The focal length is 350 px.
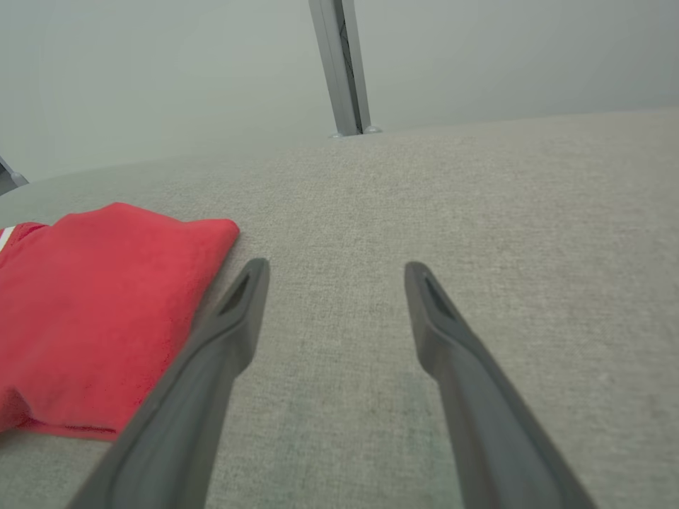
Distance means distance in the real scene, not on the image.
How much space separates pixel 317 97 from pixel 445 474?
24.69 inches

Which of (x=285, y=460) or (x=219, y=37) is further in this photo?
(x=219, y=37)

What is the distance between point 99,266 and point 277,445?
14.3 centimetres

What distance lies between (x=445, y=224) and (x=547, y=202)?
0.063m

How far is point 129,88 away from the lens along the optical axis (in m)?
0.686

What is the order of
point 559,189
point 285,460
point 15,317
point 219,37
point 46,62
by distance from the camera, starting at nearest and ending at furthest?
point 285,460 < point 15,317 < point 559,189 < point 219,37 < point 46,62

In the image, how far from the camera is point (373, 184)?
0.859 ft

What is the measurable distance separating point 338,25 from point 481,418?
24.99 inches

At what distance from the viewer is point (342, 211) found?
0.794 feet

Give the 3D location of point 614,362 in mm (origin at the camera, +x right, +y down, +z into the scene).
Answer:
(107, 42, 131)

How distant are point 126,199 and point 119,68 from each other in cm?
48.2

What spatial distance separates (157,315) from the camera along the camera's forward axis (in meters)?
0.170

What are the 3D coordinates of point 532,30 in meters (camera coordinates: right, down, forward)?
(0.281, -0.328, 0.492)

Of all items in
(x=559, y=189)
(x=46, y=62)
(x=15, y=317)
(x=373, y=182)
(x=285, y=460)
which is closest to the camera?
(x=285, y=460)

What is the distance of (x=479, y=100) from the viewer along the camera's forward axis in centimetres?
57.4

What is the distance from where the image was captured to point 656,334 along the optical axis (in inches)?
5.32

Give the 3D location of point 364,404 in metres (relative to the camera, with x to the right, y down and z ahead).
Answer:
(0.010, 0.060, 0.141)

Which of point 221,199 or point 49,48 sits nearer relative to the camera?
point 221,199

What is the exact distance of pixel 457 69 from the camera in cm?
55.2

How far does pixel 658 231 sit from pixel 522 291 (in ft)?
0.275

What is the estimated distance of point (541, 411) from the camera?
125 mm

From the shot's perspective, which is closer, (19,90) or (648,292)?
(648,292)

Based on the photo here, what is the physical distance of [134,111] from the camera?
0.720 metres
